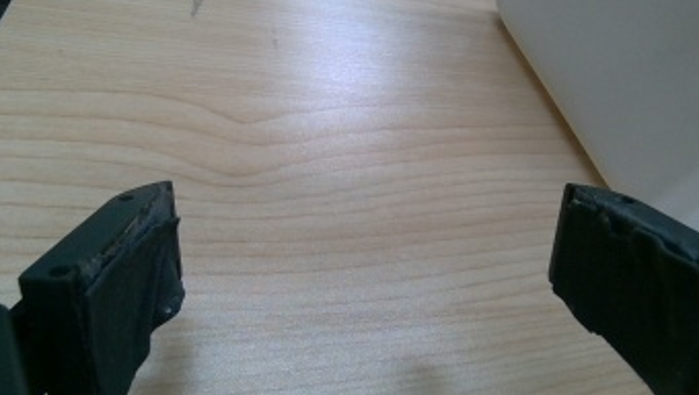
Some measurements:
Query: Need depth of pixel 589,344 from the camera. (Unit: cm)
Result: It's about 15.5 cm away.
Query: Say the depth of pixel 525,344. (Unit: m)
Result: Estimated at 0.149 m.
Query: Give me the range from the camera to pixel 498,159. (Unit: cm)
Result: It's roughly 20.8 cm from the lens.
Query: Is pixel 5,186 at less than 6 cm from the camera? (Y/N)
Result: N
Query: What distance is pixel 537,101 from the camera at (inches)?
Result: I'd estimate 9.8 in.
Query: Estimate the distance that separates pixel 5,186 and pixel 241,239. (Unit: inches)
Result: It comes to 3.1 in.
